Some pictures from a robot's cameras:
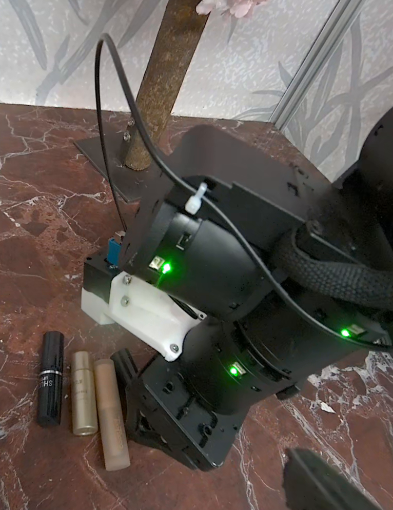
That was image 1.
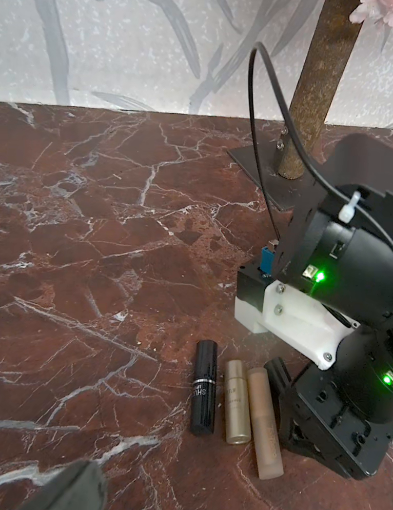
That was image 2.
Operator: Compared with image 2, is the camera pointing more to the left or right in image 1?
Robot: right
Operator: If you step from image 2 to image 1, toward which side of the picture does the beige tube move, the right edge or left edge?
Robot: left edge
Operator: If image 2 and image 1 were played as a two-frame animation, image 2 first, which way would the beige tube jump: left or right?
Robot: left
